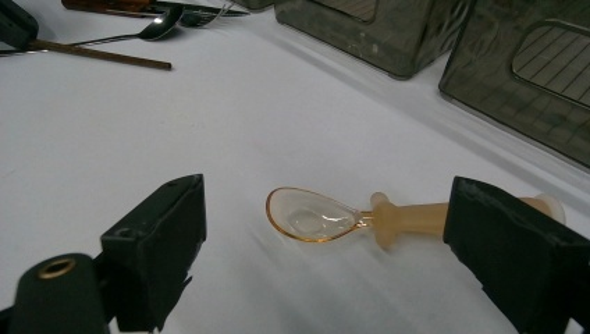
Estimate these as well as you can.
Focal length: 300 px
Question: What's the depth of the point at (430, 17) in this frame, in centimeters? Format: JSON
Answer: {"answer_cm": 19.1}

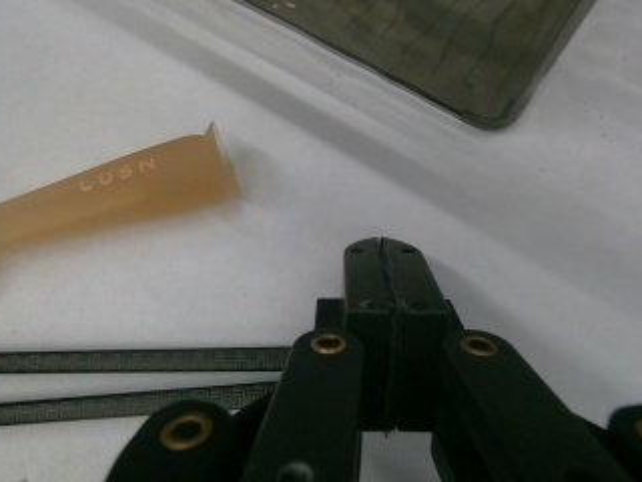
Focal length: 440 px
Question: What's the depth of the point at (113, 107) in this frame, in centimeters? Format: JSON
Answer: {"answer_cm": 13.5}

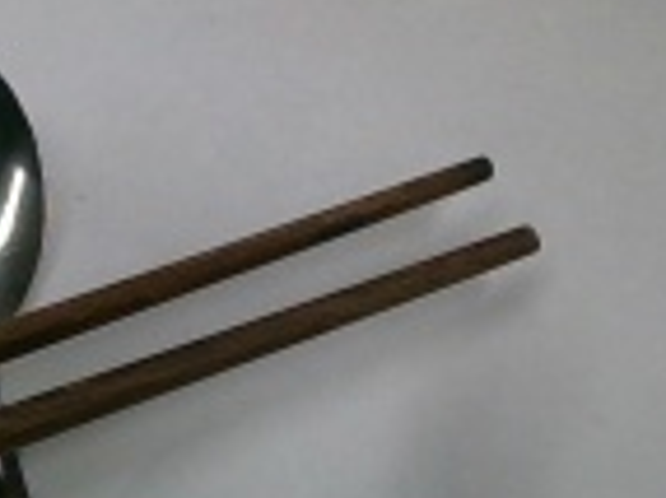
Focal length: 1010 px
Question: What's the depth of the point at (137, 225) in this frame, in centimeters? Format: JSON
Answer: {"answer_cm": 16.7}

